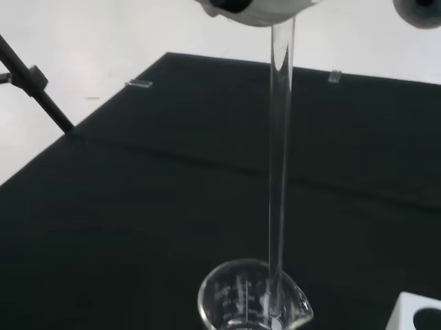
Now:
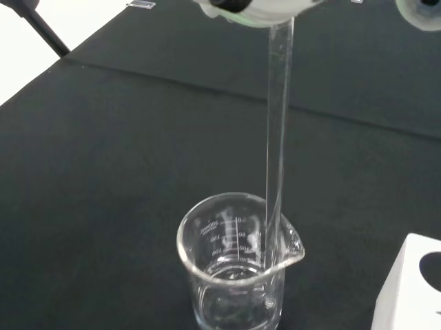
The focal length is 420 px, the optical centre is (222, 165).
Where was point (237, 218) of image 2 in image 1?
[247, 283]
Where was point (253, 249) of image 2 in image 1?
[263, 312]
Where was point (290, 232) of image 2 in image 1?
[298, 293]
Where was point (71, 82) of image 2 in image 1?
[77, 156]
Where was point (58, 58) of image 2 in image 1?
[63, 133]
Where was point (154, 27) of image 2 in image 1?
[152, 104]
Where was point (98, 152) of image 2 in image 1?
[106, 222]
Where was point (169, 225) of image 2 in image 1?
[178, 291]
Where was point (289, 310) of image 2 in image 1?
out of view
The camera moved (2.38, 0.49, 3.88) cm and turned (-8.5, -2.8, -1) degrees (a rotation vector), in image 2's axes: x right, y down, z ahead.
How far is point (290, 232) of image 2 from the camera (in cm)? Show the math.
Match in image 1: (298, 293)
Lens distortion: small
Corrected for the turn = (298, 293) rotated by (8.5, 2.8, 1) degrees = (315, 230)
Disparity in x = 315 - 290 = 25 px
Pixels from centre = 315 - 222 = 93 px
Depth = (focal length * move right - pixels from centre * move ahead) / disparity = (420 * 2.38 - 93 * 3.88) / 25 = (999.6 - 360.84) / 25 = 638.76 / 25 = 25.6 cm
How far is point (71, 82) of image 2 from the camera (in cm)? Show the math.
Match in image 1: (77, 156)
Lens distortion: small
Corrected for the turn = (77, 156) rotated by (8.5, 2.8, 1) degrees = (98, 91)
Disparity in x = 98 - 71 = 27 px
Pixels from centre = 98 - 222 = -124 px
Depth = (focal length * move right - pixels from centre * move ahead) / disparity = (420 * 2.38 - (-124) * 3.88) / 27 = (999.6 - (-481.12)) / 27 = 1480.72 / 27 = 54.8 cm
